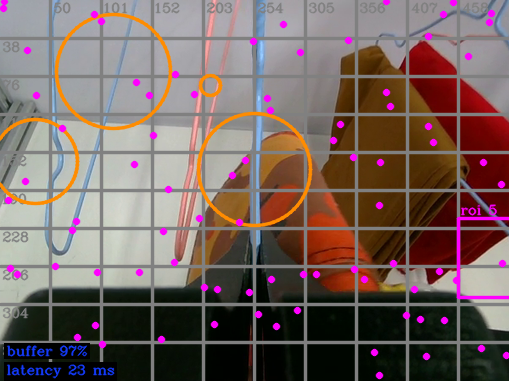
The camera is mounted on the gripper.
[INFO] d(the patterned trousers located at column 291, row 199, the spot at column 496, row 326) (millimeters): 573
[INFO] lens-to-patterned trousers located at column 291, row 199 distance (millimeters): 173
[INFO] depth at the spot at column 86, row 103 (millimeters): 700
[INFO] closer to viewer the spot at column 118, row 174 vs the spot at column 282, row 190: spot at column 282, row 190
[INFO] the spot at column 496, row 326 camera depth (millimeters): 534
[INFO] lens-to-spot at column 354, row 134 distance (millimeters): 504
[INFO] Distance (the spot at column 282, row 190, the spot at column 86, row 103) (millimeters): 664
